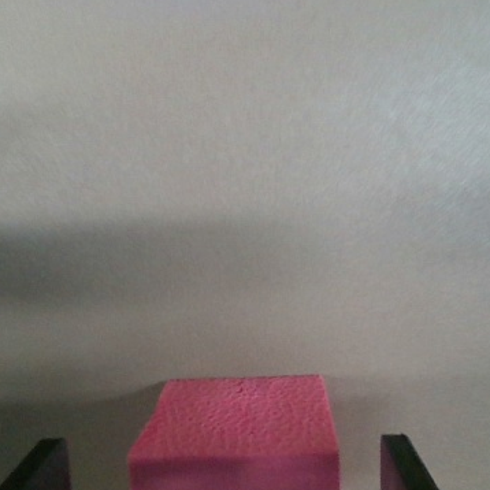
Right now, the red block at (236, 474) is 2.4 cm from the gripper tips.
